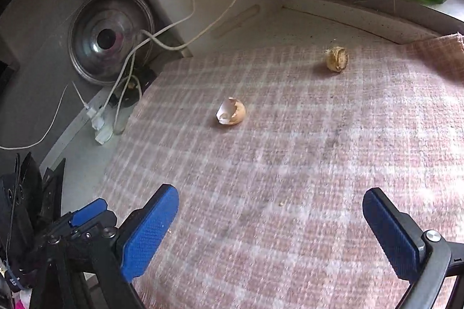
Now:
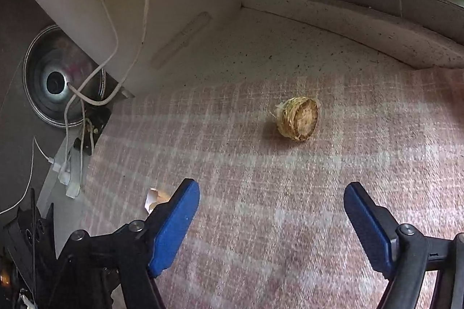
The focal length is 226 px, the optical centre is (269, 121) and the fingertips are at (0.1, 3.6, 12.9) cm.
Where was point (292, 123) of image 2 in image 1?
[336, 57]
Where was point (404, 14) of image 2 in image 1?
[397, 13]
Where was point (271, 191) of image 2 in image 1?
[321, 96]
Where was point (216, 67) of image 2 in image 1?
[267, 41]
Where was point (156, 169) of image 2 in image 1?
[222, 97]
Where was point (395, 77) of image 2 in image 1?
[391, 46]
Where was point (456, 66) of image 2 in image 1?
[425, 39]
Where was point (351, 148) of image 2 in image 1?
[368, 75]
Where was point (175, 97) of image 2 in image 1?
[238, 54]
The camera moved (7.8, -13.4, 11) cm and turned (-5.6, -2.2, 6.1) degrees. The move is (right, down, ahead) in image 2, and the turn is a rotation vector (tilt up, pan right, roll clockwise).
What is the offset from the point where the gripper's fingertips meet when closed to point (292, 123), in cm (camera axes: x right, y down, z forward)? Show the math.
Match in image 1: (336, 57)
Lens distortion: too large to triangulate
Depth ≈ 18.6 cm
Right of the camera = (x - centre x) * depth / focal length = (292 - 269) * 18.6 / 226 = 1.9 cm
Down from the camera = (y - centre y) * depth / focal length = (123 - 121) * 18.6 / 226 = 0.2 cm
From the fingertips = (right, down, depth) - fingertips = (1.9, 0.2, 18.6) - (0.1, 3.6, 12.9) = (1.8, -3.4, 5.7) cm
Between the fingers? no
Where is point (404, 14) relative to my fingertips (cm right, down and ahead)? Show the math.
Match in image 1: (397, 13)
Lens distortion: too large to triangulate
Depth ≈ 17.1 cm
Right of the camera ≈ 13.0 cm
Down from the camera ≈ -10.3 cm
From the fingertips = (right, down, depth) - fingertips = (13.0, -10.3, 17.1) - (0.1, 3.6, 12.9) = (12.9, -13.9, 4.2) cm
Between the fingers? no
